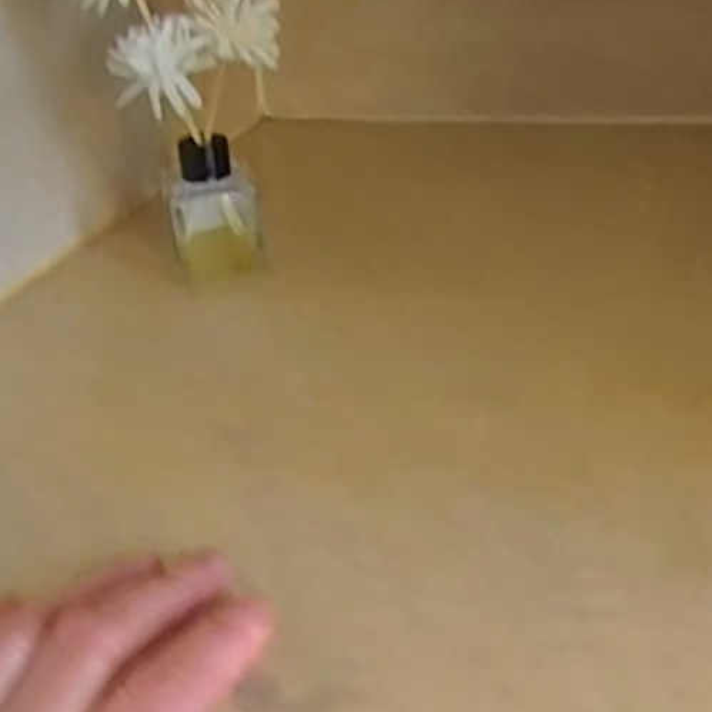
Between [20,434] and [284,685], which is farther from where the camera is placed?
[20,434]

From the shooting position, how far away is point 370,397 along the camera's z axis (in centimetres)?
34.5

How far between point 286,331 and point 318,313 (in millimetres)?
19

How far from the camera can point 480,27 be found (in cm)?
62.6

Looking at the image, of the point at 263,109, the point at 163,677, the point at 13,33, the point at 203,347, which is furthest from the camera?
the point at 263,109

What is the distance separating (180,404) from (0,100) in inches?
7.04

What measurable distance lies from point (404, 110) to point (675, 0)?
0.186 meters

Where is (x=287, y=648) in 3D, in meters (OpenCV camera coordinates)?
(-0.016, 0.069, 0.230)

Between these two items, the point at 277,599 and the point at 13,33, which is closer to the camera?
the point at 277,599

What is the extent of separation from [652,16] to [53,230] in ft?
1.265

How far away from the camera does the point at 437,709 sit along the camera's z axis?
0.717 ft

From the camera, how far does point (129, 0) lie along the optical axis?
36.5 centimetres

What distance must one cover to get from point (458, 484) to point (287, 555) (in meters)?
0.062

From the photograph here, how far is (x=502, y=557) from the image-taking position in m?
0.265

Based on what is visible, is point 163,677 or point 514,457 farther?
point 514,457

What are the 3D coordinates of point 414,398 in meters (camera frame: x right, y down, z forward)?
(0.021, 0.015, 0.340)

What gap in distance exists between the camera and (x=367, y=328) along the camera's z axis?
38.6cm

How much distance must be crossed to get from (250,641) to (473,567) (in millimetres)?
66

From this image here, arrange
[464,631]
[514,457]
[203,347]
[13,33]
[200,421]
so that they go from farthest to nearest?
[13,33], [203,347], [200,421], [514,457], [464,631]

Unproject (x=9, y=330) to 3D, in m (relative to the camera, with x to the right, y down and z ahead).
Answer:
(-0.142, -0.010, 0.388)

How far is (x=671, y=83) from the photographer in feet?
1.967

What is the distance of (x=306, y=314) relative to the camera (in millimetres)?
398

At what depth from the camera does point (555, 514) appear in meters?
0.281
